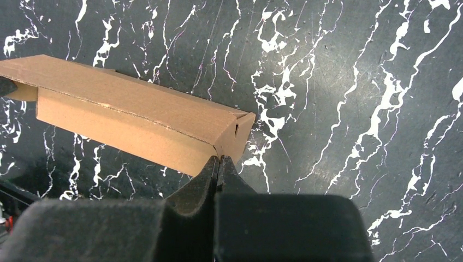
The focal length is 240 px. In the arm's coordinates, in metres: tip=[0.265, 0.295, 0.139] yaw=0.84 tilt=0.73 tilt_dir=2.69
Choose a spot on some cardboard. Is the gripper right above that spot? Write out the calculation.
Cardboard: pixel (169, 126)
Where the gripper would land: (233, 146)
Gap right in the image: about -0.034 m
Gap up in the image: about 0.021 m
Image right, in the arm's axes = (cos(yaw), sin(yaw)) = (cos(0.84), sin(0.84)) = (0.667, 0.745)
Image up, in the arm's axes = (-sin(yaw), cos(yaw)) = (-0.745, 0.667)
Move = gap right * image right + gap up * image up = -0.034 * (0.667, 0.745) + 0.021 * (-0.745, 0.667) = (-0.038, -0.011) m
Goal = tip + move = (0.265, 0.295) + (-0.038, -0.011) = (0.227, 0.284) m
Distance to move = sqrt((-0.038)^2 + (-0.011)^2) = 0.040 m
Lined up (within 0.02 m)? 0.040 >= 0.02, so no
